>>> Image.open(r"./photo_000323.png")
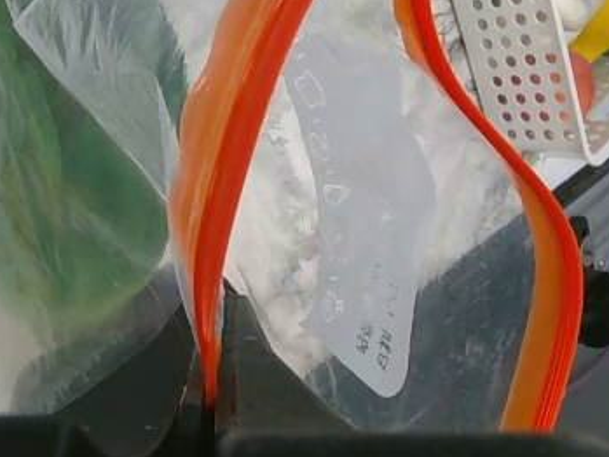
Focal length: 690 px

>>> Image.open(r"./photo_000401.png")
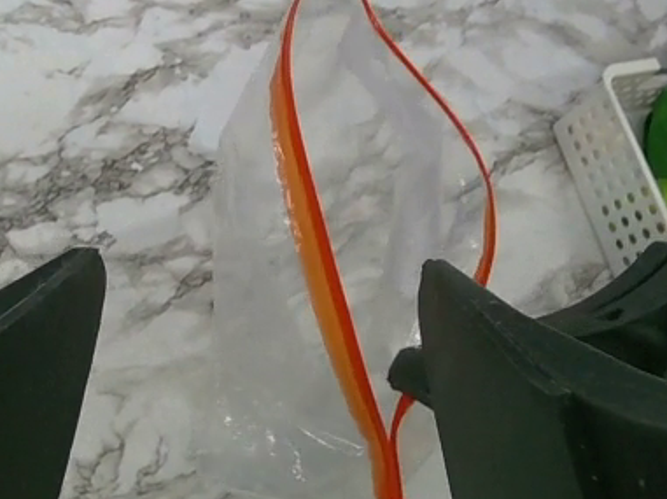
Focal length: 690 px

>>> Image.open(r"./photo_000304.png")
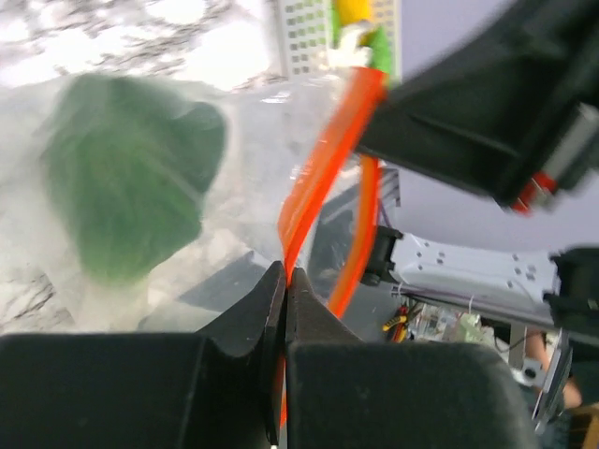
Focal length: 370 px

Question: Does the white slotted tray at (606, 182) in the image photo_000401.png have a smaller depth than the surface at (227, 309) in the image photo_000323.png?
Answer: No.

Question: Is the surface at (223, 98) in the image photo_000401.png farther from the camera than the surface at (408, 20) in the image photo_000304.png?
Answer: No.

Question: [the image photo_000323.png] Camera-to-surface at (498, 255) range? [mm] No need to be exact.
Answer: 576 mm.

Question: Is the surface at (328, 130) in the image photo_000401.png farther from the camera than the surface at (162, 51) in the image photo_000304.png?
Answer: Yes.

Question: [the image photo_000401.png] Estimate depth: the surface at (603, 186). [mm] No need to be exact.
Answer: 575 mm.

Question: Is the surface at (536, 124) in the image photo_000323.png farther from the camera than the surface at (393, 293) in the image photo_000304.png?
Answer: No.

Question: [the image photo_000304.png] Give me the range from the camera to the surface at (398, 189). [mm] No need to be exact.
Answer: 855 mm.

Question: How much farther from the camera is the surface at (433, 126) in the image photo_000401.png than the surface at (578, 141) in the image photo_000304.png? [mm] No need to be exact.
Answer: 436 mm.

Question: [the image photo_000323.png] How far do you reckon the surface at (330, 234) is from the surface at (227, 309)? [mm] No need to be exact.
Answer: 334 mm.

